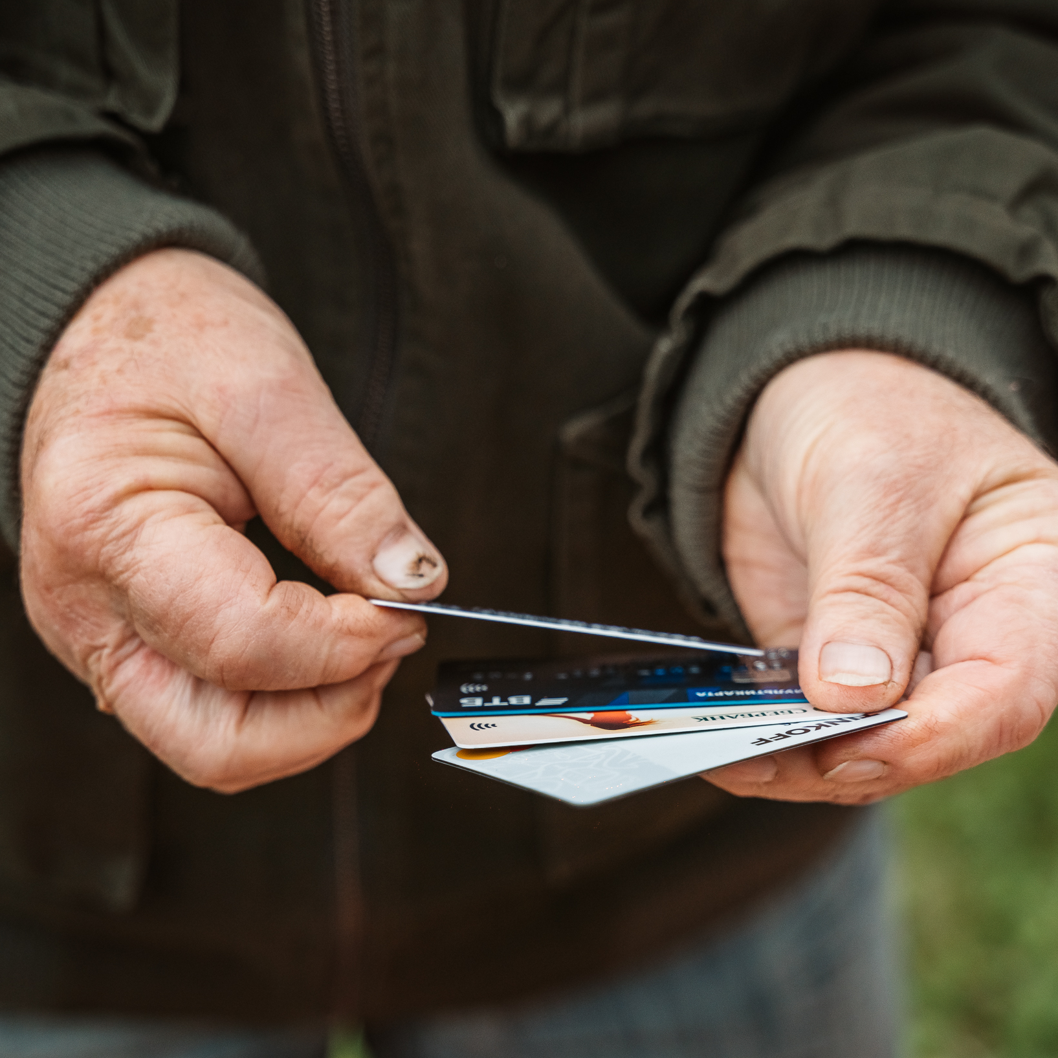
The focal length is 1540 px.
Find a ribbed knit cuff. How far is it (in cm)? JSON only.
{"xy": [835, 319], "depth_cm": 35.0}
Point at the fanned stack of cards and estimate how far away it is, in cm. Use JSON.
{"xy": [624, 717], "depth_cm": 31.8}
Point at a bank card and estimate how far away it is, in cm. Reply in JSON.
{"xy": [646, 757], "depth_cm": 29.3}
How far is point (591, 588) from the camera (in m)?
0.40
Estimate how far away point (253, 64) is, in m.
0.35
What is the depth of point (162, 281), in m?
0.32
